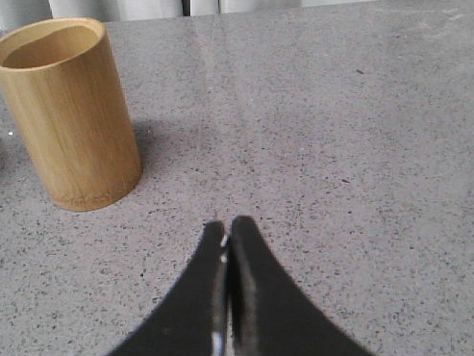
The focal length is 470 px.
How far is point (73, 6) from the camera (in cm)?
67.7
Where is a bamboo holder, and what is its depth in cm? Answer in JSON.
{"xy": [53, 66], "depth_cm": 30.1}
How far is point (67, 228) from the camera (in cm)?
36.0
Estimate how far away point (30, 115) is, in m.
0.319
